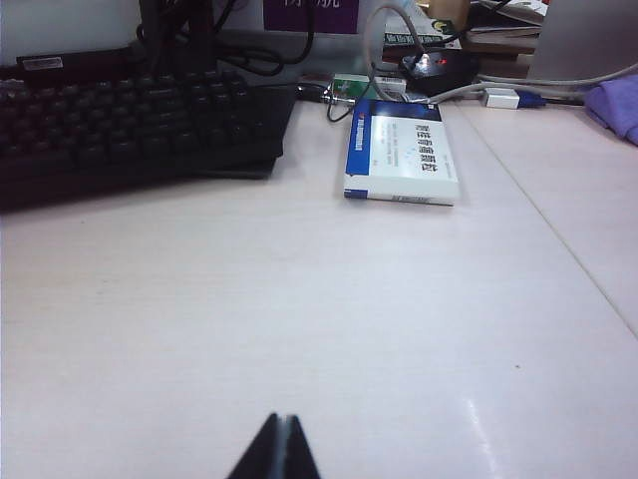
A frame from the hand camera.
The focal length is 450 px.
would 500 mm of forward travel leave the gripper short of the black keyboard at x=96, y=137 -> No
How far left or right should I steer the arm to line up with the black keyboard? Measure in mm. No need to be exact. Reply in plain English. -> 177 mm left.
